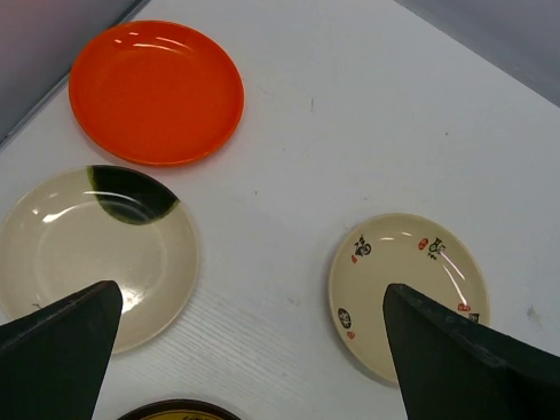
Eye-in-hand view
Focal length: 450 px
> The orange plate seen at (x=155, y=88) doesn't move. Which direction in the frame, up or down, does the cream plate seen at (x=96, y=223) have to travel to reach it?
Up
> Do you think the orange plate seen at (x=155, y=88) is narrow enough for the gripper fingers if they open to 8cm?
No
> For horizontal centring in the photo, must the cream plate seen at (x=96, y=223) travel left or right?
Right
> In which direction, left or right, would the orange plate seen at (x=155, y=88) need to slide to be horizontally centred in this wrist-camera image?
Right
